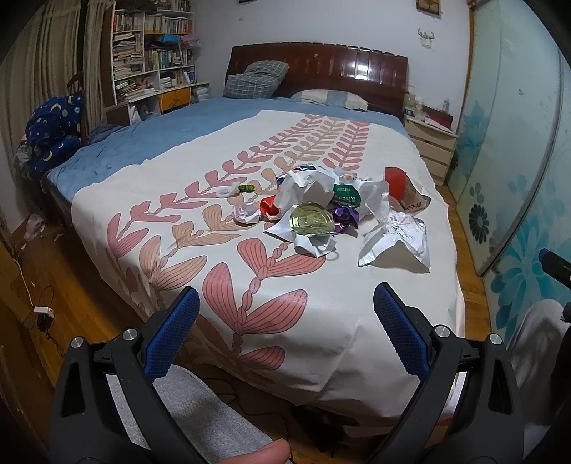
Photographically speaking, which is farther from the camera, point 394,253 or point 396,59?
point 396,59

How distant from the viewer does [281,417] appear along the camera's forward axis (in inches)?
16.68

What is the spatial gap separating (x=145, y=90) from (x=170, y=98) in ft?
0.982

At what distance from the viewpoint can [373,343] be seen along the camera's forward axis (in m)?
0.170

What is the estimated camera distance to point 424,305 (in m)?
0.202

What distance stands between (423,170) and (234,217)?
0.652 metres

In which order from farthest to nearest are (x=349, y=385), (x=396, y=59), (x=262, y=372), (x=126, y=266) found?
(x=396, y=59) > (x=126, y=266) > (x=262, y=372) > (x=349, y=385)

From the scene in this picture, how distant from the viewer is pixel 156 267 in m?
0.229

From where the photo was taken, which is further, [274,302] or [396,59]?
[396,59]

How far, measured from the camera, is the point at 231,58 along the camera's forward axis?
6.015 feet

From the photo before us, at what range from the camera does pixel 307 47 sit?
5.121 feet

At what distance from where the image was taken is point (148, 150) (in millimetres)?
688

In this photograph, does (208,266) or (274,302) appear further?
(208,266)

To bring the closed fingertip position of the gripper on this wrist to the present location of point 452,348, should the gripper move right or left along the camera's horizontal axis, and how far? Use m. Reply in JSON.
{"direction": "right", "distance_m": 0.061}

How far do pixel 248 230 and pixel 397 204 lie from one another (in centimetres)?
22.4

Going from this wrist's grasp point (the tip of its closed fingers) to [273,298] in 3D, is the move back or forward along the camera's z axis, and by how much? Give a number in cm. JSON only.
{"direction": "forward", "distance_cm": 6.7}

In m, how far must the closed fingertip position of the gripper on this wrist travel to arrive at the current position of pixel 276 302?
0.073

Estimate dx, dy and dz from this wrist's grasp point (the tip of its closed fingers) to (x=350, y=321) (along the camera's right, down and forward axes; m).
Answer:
(0.060, 0.050, 0.051)

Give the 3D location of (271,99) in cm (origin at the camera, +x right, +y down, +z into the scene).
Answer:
(-11.3, -107.5, 160.5)

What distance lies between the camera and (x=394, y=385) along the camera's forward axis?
15.7 cm

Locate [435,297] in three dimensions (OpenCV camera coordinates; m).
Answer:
(0.184, 0.083, 0.212)

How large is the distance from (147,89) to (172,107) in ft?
1.181

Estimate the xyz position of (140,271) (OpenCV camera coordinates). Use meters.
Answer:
(-0.187, 0.056, 0.235)

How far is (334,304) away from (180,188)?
396 millimetres

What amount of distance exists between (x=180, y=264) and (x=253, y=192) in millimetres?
241

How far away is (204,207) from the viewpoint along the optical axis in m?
0.363

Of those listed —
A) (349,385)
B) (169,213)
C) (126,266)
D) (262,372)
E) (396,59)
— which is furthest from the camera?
(396,59)
